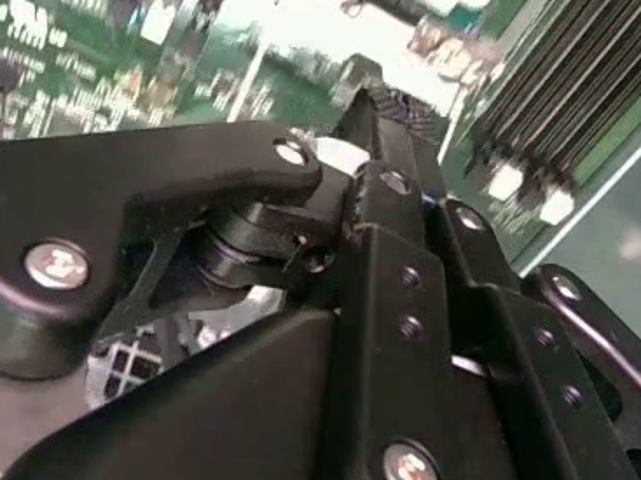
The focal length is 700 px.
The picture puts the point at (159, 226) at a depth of 9 cm.
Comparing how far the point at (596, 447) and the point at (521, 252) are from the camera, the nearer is the point at (596, 447).
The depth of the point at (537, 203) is 22 cm.
